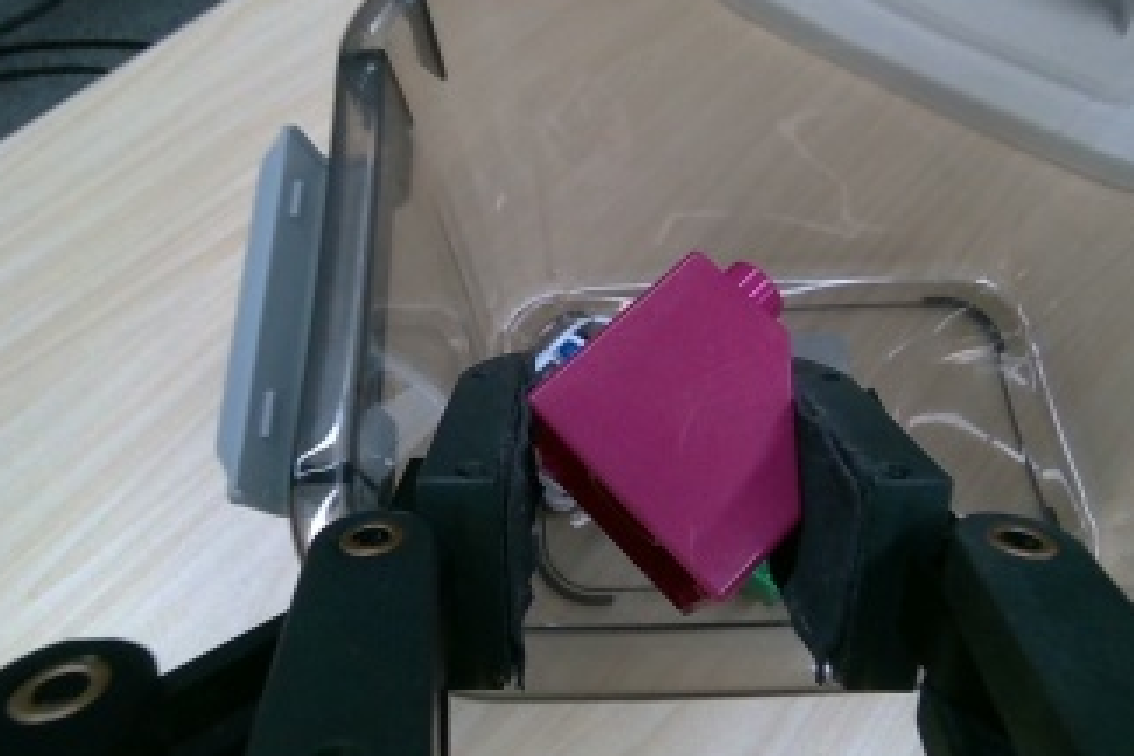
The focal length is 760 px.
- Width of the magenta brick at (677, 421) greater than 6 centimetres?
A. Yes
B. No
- B.
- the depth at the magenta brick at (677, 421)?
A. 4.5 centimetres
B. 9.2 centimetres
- B.
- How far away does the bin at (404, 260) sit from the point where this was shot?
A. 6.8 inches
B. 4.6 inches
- A.
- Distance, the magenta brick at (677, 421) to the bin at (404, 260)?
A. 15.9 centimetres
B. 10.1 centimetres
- B.
